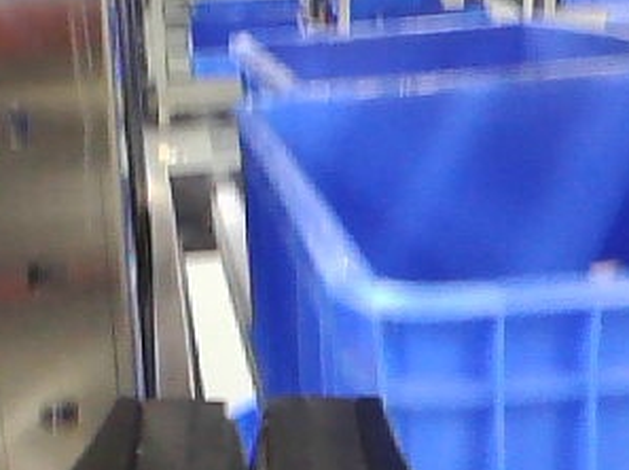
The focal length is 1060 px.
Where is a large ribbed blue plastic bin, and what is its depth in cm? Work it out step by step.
Location: (447, 45)
Edge pixels: (438, 17), (445, 72)
Span in the image = √((445 − 438)² + (72 − 17)²) = 55 px
Real span ≈ 6.3 cm
Distance = focal length × real span / span in the image = 1060 × 6.3 / 55 = 121.4 cm
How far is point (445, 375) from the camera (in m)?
0.297
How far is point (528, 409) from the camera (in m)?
0.300
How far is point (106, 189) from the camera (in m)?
0.308
